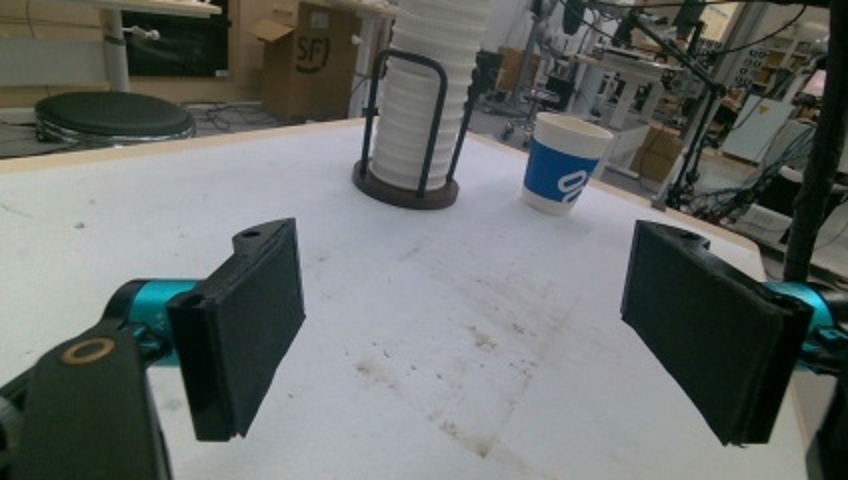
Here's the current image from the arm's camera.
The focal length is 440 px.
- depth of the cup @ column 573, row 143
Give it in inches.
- 16.5 in or so.
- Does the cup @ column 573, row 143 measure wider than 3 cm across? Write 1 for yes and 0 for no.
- 1
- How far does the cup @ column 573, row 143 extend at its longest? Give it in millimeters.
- Somewhere around 109 mm.
